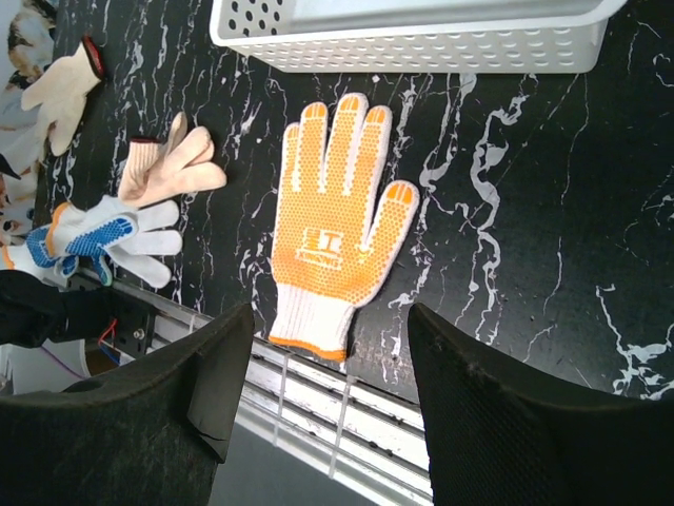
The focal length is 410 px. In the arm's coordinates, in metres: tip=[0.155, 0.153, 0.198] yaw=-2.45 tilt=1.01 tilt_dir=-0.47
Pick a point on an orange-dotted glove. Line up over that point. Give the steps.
Orange-dotted glove: at (337, 232)
Going straight down, the gripper lands at: (468, 291)
Gap right in the picture: about -0.111 m
Gap up in the picture: about 0.048 m
Picture right, in the arm's axes = (cos(yaw), sin(yaw)) = (cos(-2.45), sin(-2.45)) = (-0.770, -0.638)
Picture up, in the arm's axes = (-sin(yaw), cos(yaw)) = (0.638, -0.770)
Move = gap right * picture right + gap up * picture up = -0.111 * (-0.770, -0.638) + 0.048 * (0.638, -0.770) = (0.116, 0.034) m
Target = tip + move = (0.155, 0.153) + (0.116, 0.034) = (0.271, 0.187) m
Distance to move = sqrt(0.116^2 + 0.034^2) = 0.121 m
Already lined up (within 0.02 m)? 0.121 >= 0.02, so no
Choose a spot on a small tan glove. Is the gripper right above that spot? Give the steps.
Small tan glove: at (169, 163)
Going straight down, the gripper lands at: (468, 291)
Gap right in the picture: about -0.323 m
Gap up in the picture: about 0.132 m
Picture right, in the arm's axes = (cos(yaw), sin(yaw)) = (cos(-2.45), sin(-2.45)) = (-0.770, -0.638)
Picture up, in the arm's axes = (-sin(yaw), cos(yaw)) = (0.638, -0.770)
Move = gap right * picture right + gap up * picture up = -0.323 * (-0.770, -0.638) + 0.132 * (0.638, -0.770) = (0.333, 0.104) m
Target = tip + move = (0.155, 0.153) + (0.333, 0.104) = (0.488, 0.257) m
Distance to move = sqrt(0.333^2 + 0.104^2) = 0.349 m
Lined up (within 0.02 m)? 0.349 >= 0.02, so no
